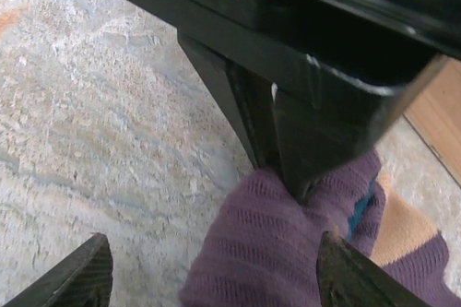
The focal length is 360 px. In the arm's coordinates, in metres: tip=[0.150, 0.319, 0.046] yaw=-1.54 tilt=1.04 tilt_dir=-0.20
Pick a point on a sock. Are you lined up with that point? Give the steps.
Sock: pixel (250, 290)
Going straight down, the gripper lands at: (188, 266)
Offset right in the image ≈ 0.016 m
Offset up in the image ≈ -0.007 m
Image right, in the arm's axes = (cos(yaw), sin(yaw)) = (cos(-1.54), sin(-1.54)) = (0.031, -1.000)
Image up, in the arm's axes = (-sin(yaw), cos(yaw)) = (1.000, 0.031)
Move = offset right * image right + offset up * image up = 0.016 * (0.031, -1.000) + (-0.007) * (1.000, 0.031) = (-0.007, -0.016) m
Target = tip + move = (0.150, 0.319) + (-0.007, -0.016) = (0.143, 0.303) m
Length of the move = sqrt((-0.007)^2 + (-0.016)^2) = 0.017 m
Lined up (within 0.02 m)? 0.017 < 0.02, so yes
